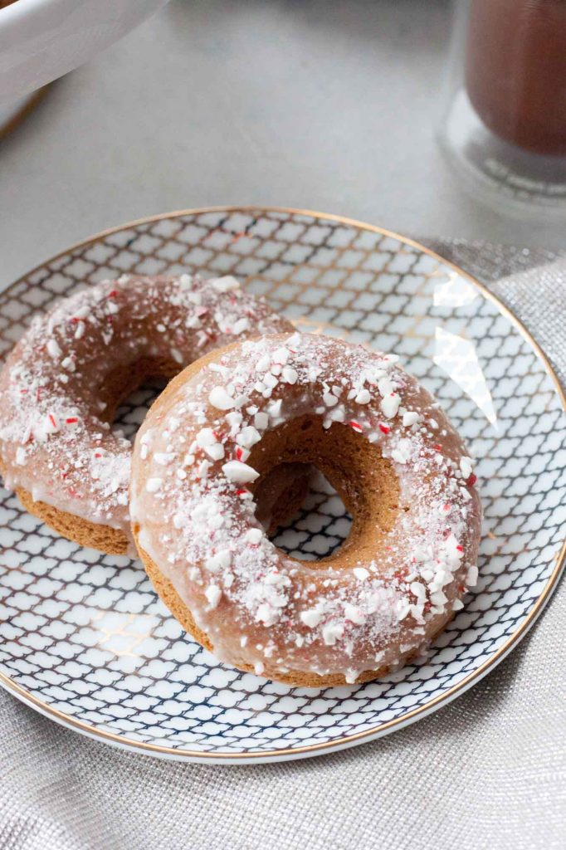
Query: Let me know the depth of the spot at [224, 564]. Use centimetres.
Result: 30.2 centimetres
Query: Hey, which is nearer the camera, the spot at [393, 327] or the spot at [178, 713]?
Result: The spot at [178, 713]
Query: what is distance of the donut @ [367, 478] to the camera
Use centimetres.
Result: 33.2 centimetres
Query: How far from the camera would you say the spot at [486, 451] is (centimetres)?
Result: 35.9 centimetres
